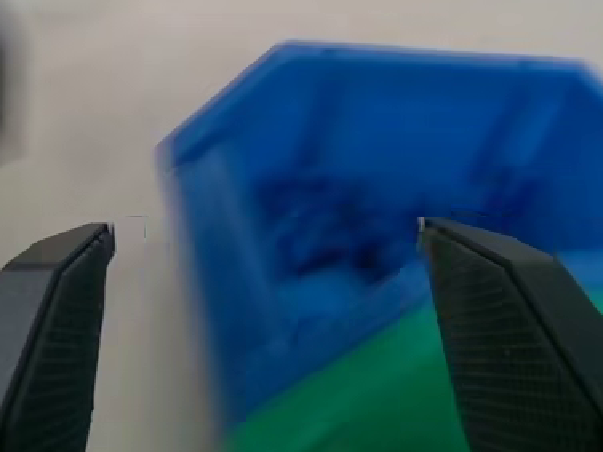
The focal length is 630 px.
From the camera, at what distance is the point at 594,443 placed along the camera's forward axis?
0.205ft

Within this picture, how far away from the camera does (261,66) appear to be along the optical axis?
0.681 feet

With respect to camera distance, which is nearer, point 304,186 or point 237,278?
point 237,278

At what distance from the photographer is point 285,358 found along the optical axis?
13.6 cm

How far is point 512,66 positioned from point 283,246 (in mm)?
108

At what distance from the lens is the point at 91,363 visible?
86 mm

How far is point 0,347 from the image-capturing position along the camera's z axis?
63mm

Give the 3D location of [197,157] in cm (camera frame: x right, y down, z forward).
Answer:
(-3.5, -2.3, 21.0)

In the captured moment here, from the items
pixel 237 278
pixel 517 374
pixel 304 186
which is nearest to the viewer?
pixel 517 374

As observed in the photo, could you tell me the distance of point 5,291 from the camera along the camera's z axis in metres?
0.070

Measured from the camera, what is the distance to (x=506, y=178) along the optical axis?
0.908 ft

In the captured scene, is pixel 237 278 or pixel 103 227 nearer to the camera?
pixel 103 227

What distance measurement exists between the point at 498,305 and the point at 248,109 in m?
0.146

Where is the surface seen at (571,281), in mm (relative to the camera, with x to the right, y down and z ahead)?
(32, 7, 79)

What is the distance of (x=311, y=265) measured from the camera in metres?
0.245

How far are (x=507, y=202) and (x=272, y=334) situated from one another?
0.569 feet

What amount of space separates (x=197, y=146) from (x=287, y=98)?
1.37 inches

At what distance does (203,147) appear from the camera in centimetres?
21.0

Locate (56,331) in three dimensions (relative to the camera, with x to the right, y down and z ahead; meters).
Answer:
(-0.027, 0.012, 0.069)

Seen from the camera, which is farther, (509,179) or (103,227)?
(509,179)

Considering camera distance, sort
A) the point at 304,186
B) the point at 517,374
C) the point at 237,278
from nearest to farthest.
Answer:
the point at 517,374 < the point at 237,278 < the point at 304,186
